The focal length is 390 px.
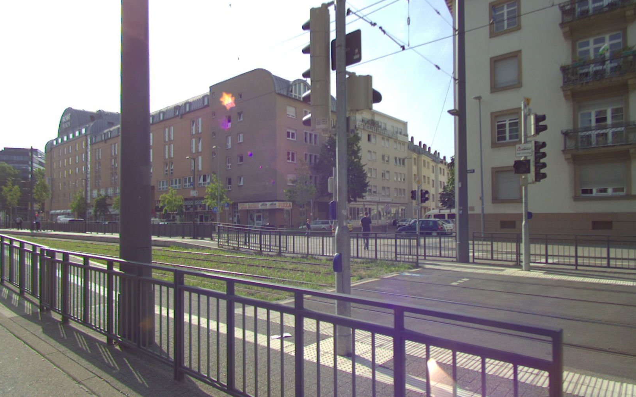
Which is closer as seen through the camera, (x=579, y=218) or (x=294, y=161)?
(x=579, y=218)

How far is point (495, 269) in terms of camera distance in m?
10.7

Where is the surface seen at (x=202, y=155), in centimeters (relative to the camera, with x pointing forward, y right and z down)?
(5607, -1679, -612)

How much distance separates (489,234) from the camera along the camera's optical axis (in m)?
12.5

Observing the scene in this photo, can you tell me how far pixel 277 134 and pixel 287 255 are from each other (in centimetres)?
3252

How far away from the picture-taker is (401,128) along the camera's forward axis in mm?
75195

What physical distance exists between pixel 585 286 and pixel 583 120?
16.6m

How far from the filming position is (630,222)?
64.1 feet

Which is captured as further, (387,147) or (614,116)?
(387,147)

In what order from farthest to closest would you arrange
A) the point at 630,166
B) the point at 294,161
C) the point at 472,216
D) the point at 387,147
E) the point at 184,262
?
the point at 387,147 > the point at 294,161 > the point at 472,216 > the point at 630,166 > the point at 184,262

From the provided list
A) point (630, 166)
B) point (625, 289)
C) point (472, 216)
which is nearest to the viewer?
point (625, 289)

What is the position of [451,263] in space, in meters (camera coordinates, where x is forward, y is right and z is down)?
(12.24, 4.07, 1.93)

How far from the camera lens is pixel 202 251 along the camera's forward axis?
687 inches

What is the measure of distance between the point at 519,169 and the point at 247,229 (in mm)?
15414

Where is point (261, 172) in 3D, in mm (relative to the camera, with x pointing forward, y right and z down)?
(47116, -6893, -3046)

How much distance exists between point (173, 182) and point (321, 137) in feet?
83.4

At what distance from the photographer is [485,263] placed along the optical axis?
40.0 feet

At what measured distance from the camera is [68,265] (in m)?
9.94

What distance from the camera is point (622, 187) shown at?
21748mm

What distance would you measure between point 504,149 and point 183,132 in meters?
48.5

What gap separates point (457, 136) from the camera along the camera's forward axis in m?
24.8

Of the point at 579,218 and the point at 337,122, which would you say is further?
the point at 579,218

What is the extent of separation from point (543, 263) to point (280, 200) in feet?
117
